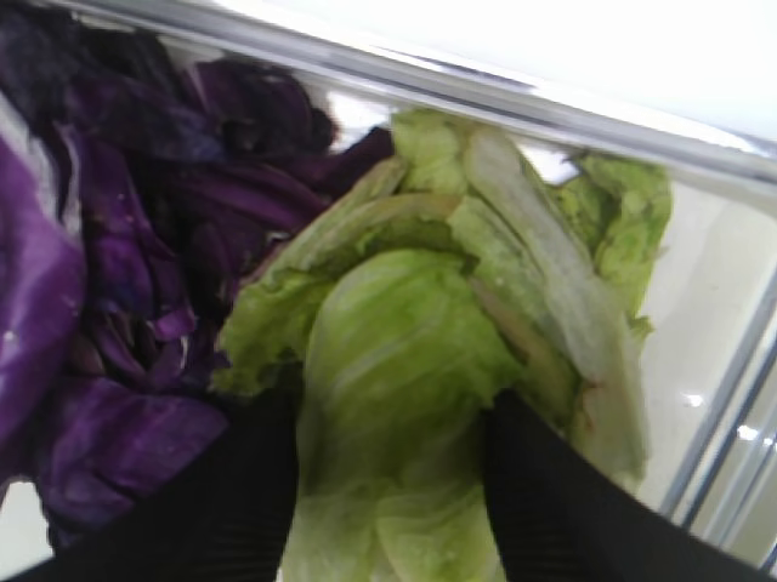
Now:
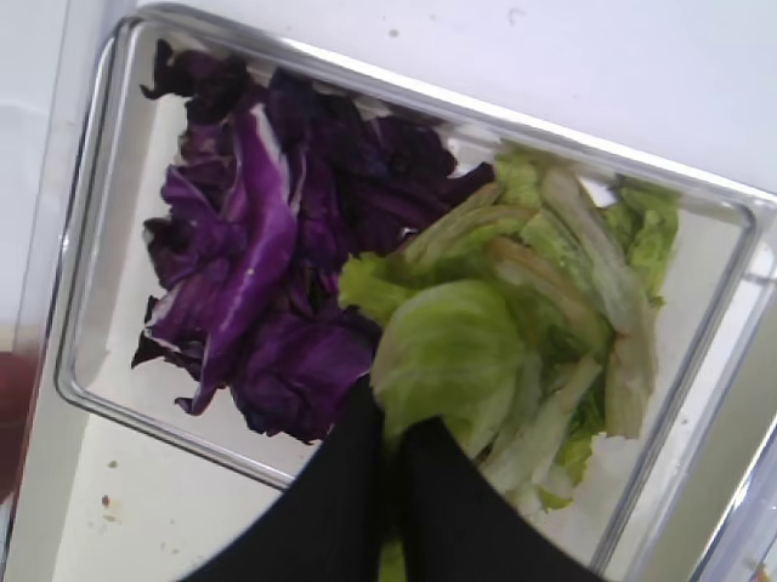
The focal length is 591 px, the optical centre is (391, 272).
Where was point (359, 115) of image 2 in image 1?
[169, 60]
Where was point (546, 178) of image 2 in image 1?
[471, 148]
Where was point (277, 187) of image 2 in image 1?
[31, 194]
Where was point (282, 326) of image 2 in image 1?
[94, 397]
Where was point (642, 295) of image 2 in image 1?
[621, 321]
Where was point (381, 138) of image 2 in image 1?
[206, 99]
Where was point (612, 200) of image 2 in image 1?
[570, 173]
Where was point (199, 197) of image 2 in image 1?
out of view
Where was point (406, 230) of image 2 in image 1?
[272, 236]
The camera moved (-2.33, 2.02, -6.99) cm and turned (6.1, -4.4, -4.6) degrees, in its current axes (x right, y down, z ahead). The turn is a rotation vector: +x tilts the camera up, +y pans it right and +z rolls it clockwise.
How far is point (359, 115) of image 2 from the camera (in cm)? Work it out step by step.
Match in image 1: (169, 60)
Lens distortion: small
Without the rotation = (169, 60) rotated by (-6.1, 4.4, 4.6) degrees = (240, 119)
Disparity in x = 240 − 359 = -119 px
Pixels from centre = 240 − 391 = -151 px
Depth = (focal length × move right − pixels from centre × move ahead) / disparity = (591 × (-2.33) − (-151) × (-6.99)) / (-119) = (-1377.03 − 1055.49) / (-119) = -2432.52 / (-119) = 20.4 cm
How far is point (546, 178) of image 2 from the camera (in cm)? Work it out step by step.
Match in image 1: (471, 148)
Lens distortion: small
Without the rotation = (471, 148) rotated by (-6.1, 4.4, 4.6) degrees = (523, 220)
Disparity in y = 220 − 178 = 42 px
Pixels from centre = 220 − 272 = -52 px
Depth = (focal length × move down − pixels from centre × move ahead) / disparity = (591 × 2.02 − (-52) × (-6.99)) / 42 = (1193.82 − 363.48) / 42 = 830.34 / 42 = 19.8 cm
